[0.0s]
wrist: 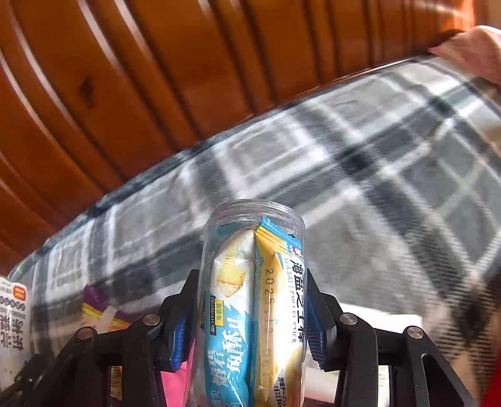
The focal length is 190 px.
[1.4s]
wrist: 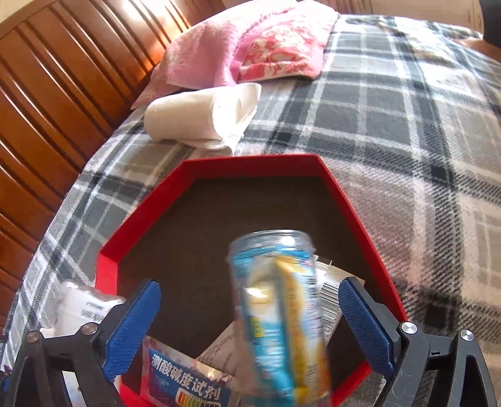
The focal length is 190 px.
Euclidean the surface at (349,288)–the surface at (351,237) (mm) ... 79
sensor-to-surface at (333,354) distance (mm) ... 111
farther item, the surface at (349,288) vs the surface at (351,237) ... surface at (351,237)
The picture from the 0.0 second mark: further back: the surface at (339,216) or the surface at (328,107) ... surface at (328,107)
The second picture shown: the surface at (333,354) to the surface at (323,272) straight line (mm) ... 68
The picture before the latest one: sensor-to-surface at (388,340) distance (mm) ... 53
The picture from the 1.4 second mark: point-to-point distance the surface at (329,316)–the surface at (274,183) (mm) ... 144
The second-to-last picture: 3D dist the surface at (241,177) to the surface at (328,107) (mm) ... 173
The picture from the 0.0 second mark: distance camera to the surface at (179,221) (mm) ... 234
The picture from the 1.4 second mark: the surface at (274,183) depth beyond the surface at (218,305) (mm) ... 55
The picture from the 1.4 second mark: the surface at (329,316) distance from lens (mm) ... 129
